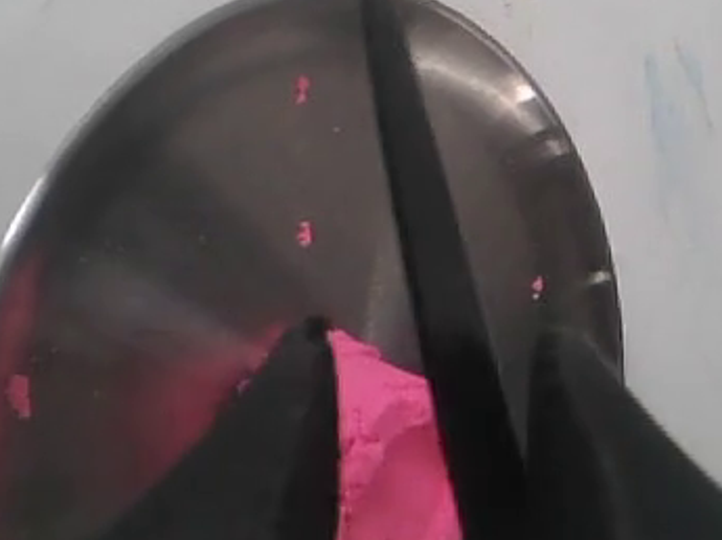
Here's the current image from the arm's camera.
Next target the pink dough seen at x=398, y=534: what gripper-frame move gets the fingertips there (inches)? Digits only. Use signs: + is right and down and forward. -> (-0.3, 5.0, 4.7)
